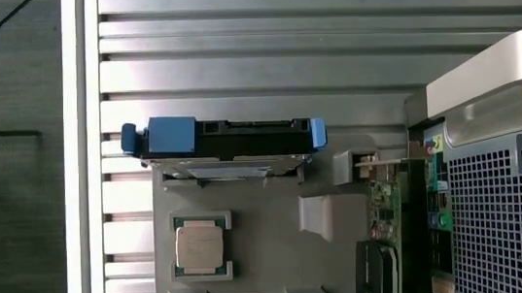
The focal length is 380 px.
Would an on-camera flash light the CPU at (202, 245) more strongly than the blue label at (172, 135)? no
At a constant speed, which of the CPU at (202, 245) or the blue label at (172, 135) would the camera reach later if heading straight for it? the CPU
